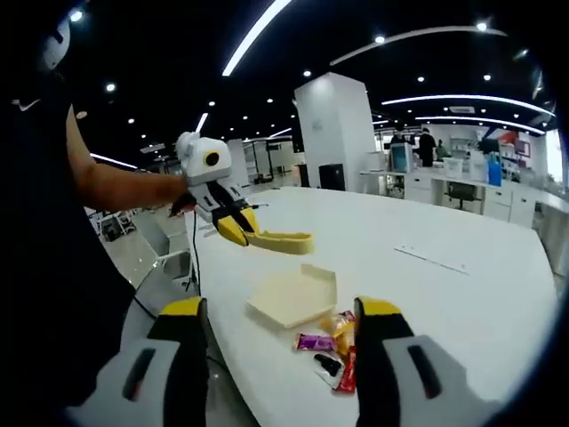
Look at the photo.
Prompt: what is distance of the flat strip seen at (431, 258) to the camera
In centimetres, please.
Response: 42.7 cm

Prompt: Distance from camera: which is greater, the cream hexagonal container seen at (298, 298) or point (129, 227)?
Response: point (129, 227)

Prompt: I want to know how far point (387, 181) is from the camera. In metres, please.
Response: 3.136 m

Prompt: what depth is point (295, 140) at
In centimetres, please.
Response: 393.3 cm

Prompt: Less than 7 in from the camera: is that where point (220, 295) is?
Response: nope

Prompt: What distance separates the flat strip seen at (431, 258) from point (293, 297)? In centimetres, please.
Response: 43.7 cm

